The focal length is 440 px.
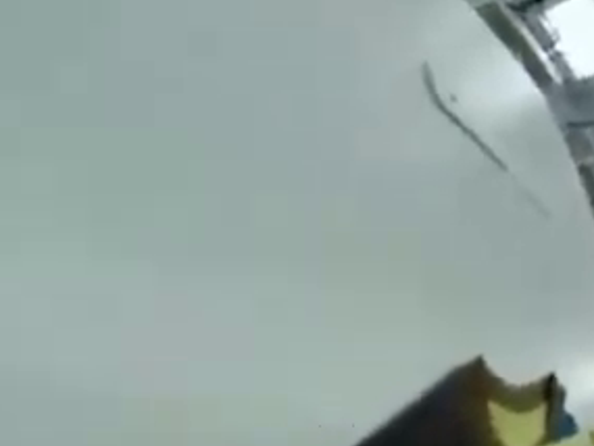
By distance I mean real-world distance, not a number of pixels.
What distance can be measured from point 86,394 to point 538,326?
1.116ft

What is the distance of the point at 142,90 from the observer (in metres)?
0.153

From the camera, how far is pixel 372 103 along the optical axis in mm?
270

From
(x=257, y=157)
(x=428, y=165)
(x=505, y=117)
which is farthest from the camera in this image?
(x=505, y=117)

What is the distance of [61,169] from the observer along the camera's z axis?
0.391 ft

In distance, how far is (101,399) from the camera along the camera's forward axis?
0.321ft

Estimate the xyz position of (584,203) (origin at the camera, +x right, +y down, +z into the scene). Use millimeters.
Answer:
(626, -75, 829)

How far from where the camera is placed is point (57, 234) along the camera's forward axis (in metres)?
0.110

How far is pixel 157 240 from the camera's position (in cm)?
13.1

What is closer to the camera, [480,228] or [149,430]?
[149,430]

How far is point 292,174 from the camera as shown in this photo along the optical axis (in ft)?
0.612

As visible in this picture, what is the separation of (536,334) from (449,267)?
5.36 inches

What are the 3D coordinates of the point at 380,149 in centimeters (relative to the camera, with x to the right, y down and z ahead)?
(4.7, -4.3, 24.8)

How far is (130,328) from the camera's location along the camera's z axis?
113 mm

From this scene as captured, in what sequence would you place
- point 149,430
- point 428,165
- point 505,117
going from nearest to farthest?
point 149,430
point 428,165
point 505,117

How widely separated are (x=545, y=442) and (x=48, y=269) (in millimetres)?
300

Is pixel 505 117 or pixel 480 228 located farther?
pixel 505 117

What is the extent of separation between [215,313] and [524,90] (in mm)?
908

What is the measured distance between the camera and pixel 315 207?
0.187 metres

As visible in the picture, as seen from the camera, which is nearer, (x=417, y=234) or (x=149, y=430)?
(x=149, y=430)

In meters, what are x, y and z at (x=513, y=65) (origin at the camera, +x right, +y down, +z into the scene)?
(0.489, -0.389, 0.899)

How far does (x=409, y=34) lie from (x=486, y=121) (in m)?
0.130

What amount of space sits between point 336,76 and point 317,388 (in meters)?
0.184
